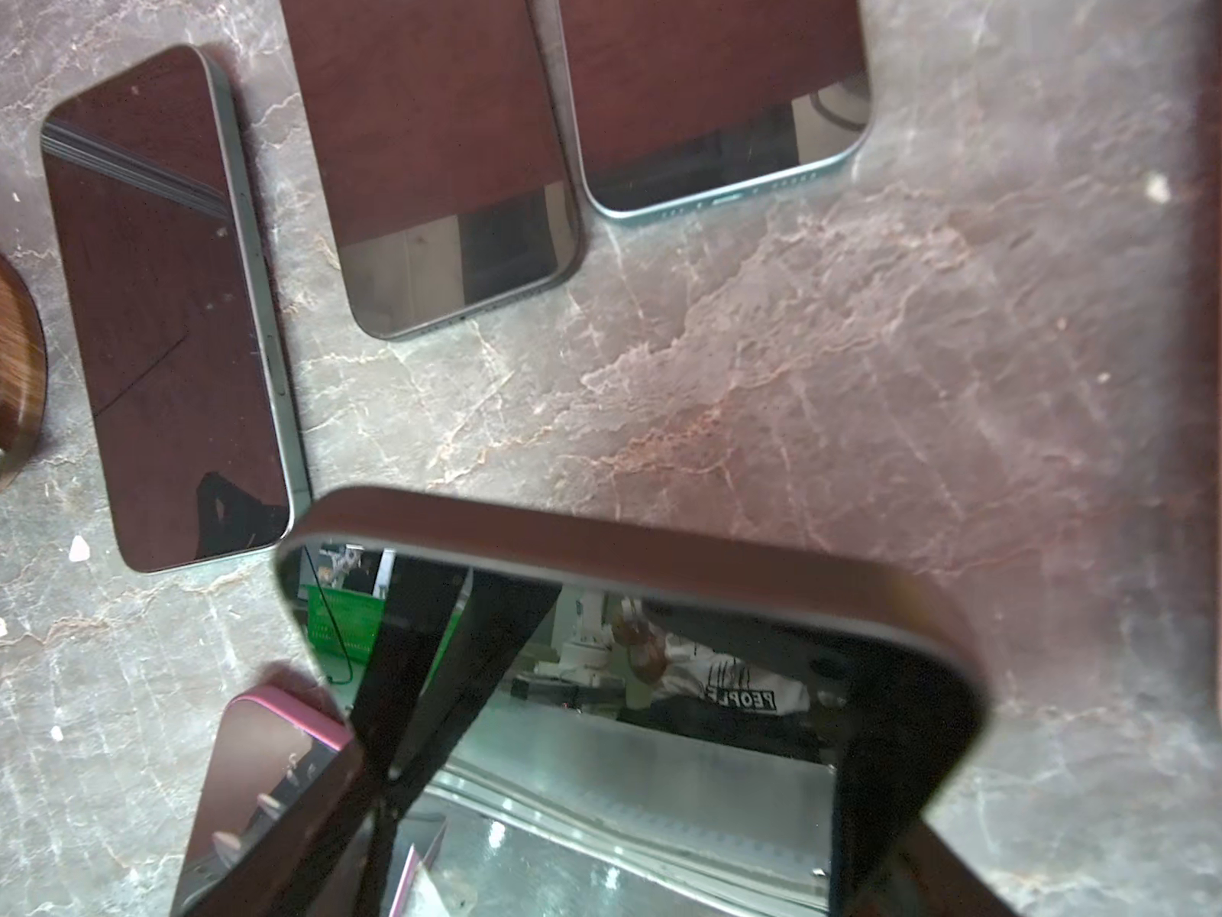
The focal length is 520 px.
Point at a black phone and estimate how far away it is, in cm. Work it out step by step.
Location: (723, 100)
Edge pixels: (574, 112), (867, 77)
Size in pixels = √((867 − 574)² + (112 − 77)²) = 295 px
Real size ≈ 7.0 cm
Depth = focal length × real size / size in pixels = 520 × 7.0 / 295 = 12.3 cm
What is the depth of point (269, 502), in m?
0.156
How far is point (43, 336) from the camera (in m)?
0.184
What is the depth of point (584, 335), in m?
0.142
